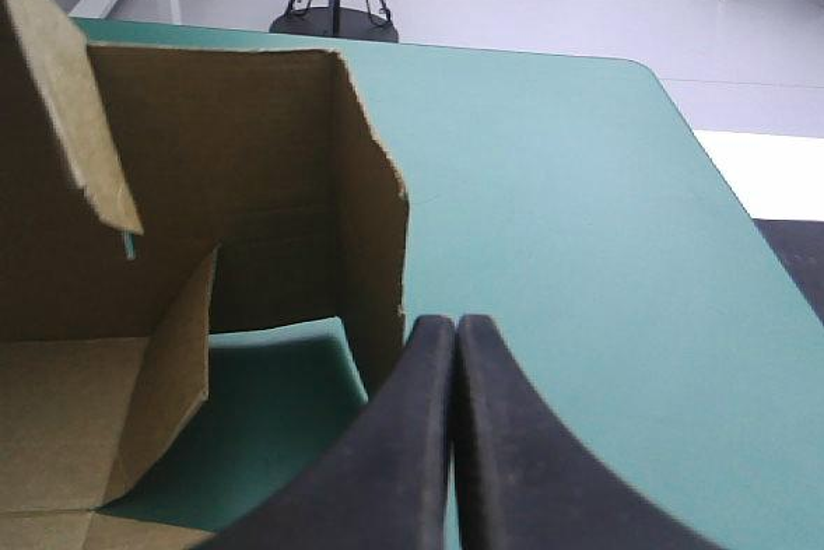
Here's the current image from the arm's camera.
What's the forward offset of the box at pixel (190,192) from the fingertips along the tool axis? roughly 21.3 cm
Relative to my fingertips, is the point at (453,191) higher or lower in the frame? higher
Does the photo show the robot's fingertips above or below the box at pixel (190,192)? below
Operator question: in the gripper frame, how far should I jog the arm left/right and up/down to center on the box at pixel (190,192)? left by 12.7 cm, down by 5.2 cm
